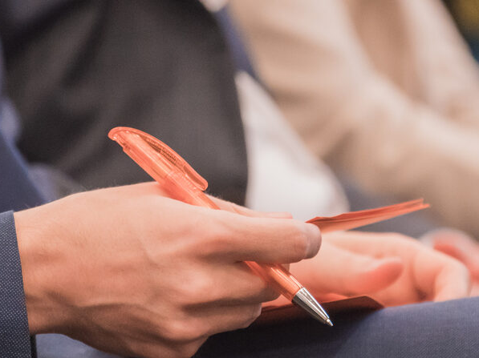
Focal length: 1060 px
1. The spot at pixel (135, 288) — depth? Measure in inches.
Somewhere near 18.0 inches.
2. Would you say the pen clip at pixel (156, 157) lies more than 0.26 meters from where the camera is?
yes
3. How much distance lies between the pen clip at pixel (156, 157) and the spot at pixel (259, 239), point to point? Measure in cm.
I get 6.6 centimeters.
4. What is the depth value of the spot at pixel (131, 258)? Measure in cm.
Somewhere near 45.3 centimeters.
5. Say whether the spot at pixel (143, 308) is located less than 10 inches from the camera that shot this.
no
